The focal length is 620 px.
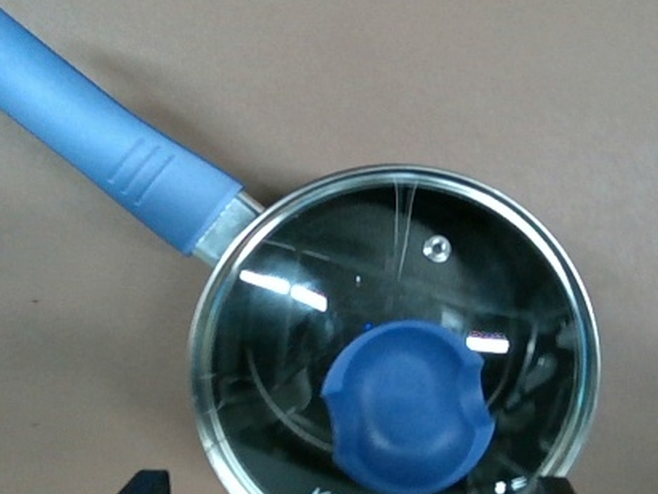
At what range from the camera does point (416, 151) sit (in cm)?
33.7

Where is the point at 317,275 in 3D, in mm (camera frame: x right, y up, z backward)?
(-4, -12, -255)

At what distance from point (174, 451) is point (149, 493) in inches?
8.68

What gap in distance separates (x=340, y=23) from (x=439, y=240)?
0.491 feet

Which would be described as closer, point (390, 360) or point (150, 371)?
point (390, 360)

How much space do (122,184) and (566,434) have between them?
198mm

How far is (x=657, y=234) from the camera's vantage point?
0.336 m

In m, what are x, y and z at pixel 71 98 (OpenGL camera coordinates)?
(-0.092, 0.053, -0.234)

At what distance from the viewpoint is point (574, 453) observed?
23.5 centimetres

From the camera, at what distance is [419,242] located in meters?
0.252

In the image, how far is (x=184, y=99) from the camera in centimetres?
33.9

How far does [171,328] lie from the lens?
344mm

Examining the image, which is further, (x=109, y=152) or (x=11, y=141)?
(x=11, y=141)

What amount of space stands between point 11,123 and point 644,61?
1.124 feet

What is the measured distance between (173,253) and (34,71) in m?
0.129

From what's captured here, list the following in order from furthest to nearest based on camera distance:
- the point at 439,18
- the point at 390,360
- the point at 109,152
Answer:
the point at 439,18
the point at 109,152
the point at 390,360

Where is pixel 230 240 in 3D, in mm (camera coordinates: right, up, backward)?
(-39, 2, -254)

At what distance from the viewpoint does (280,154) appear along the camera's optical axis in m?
0.339

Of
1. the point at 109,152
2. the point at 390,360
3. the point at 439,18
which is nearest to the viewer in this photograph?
the point at 390,360

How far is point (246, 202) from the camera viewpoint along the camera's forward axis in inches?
10.08

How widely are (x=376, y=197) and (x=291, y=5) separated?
0.469ft

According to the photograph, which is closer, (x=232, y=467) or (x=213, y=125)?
(x=232, y=467)

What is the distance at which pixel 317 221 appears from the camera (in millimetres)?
252
